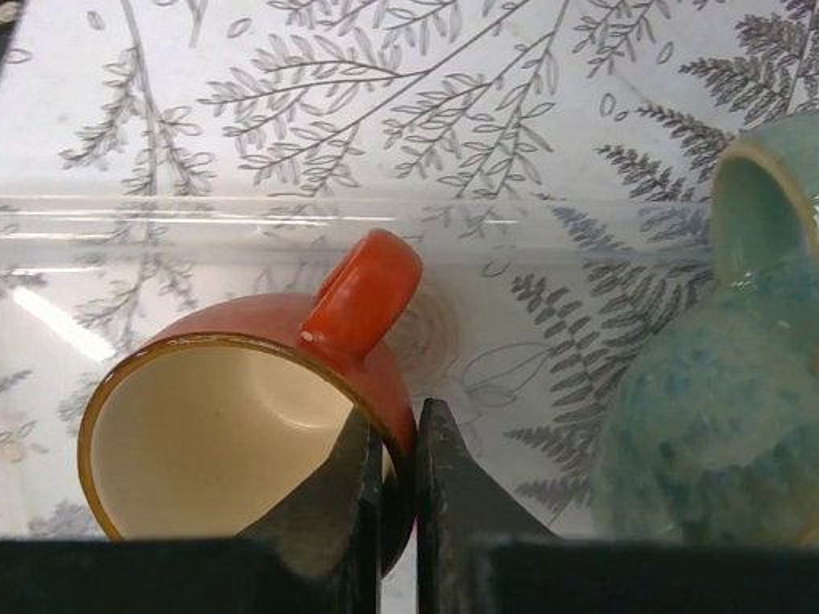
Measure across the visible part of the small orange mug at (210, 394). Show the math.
Actual size ≈ 5.7 cm
Opposite edges: (96, 391), (409, 401)
Size in the image = √((409 - 96)² + (401 - 391)²) = 313 px
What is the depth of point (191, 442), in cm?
15.3
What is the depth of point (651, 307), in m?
0.18
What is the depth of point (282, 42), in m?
0.16
